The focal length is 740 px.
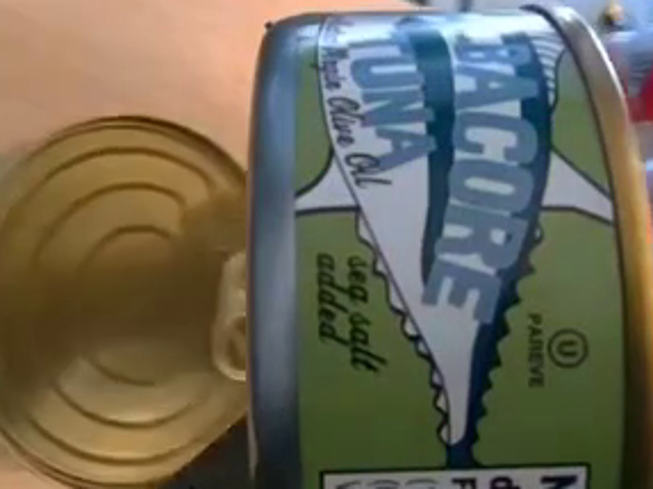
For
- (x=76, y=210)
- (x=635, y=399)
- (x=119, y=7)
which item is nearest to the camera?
(x=635, y=399)

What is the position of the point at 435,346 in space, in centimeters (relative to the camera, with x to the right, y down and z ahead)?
(0.9, 0.9, 6.1)

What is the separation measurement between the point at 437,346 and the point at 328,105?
2.5cm

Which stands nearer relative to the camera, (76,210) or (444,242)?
(444,242)

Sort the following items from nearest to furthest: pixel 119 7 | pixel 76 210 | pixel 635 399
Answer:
pixel 635 399
pixel 76 210
pixel 119 7

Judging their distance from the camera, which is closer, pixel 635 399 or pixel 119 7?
pixel 635 399

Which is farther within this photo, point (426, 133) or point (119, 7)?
point (119, 7)

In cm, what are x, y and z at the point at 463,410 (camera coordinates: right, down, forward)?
(1.1, 1.4, 6.1)

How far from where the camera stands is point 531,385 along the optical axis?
6.1cm

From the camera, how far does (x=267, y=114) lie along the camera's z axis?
7.0 cm

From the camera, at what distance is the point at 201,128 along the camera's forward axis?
0.732ft

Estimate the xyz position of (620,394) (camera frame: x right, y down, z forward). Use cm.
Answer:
(2.5, 1.3, 6.1)

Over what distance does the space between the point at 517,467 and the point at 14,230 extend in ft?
0.383

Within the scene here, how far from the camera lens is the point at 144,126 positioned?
0.160 m

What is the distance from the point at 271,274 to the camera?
0.208 ft

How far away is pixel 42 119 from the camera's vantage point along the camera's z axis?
188 millimetres

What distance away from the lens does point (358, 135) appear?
67mm

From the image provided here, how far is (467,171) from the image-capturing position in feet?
0.214

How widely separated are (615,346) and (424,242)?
18 mm

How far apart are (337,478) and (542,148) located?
1.34 inches

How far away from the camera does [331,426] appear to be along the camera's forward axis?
61 mm
